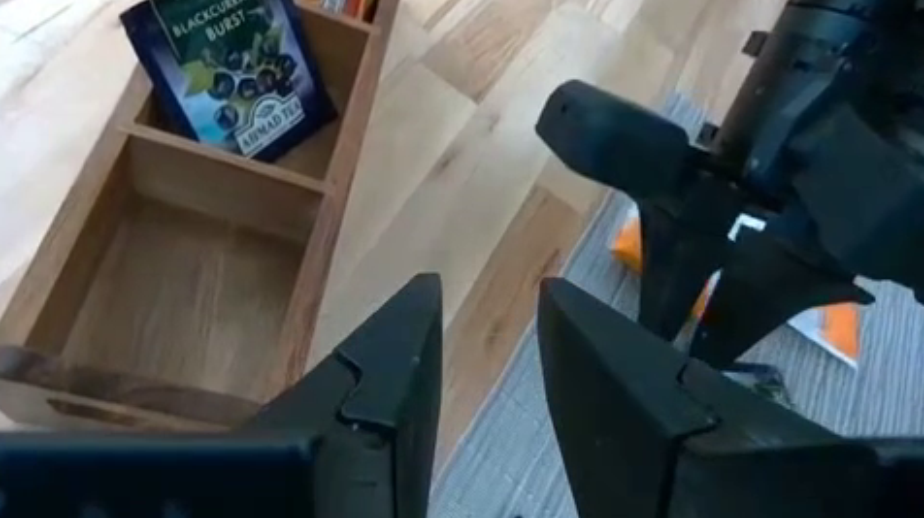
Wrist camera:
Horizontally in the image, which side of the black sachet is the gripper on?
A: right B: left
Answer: A
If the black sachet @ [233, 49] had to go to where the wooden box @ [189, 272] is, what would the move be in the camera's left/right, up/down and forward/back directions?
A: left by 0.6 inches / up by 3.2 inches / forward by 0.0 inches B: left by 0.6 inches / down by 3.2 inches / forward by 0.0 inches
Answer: B
